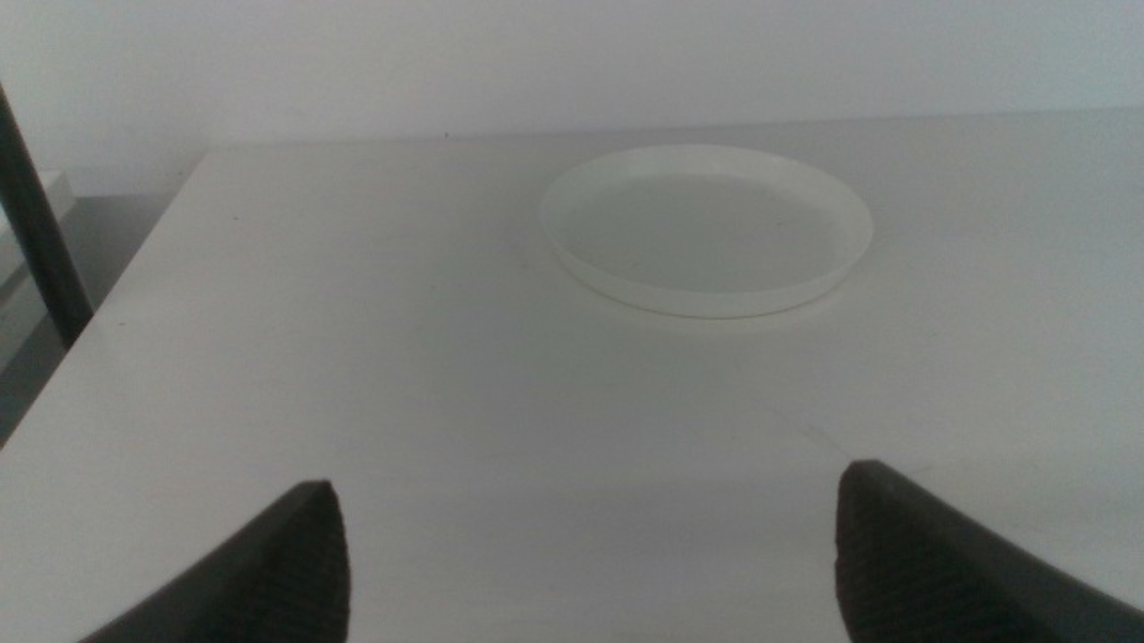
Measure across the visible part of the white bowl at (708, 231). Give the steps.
Actual size ~ 18.2 cm
Edge pixels: (546, 231), (871, 231)
Apparent size = 871 - 546 = 325 px
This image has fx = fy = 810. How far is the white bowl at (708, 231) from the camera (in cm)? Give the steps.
Distance from the camera = focal length * actual size / apparent size = 810 * 18.2 / 325 = 45.4 cm
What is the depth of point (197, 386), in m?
0.366
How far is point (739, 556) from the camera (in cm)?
28.3
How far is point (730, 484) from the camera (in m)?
0.311
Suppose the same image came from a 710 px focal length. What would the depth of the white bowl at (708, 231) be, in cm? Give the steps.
Distance from the camera = focal length * actual size / apparent size = 710 * 18.2 / 325 = 39.8 cm
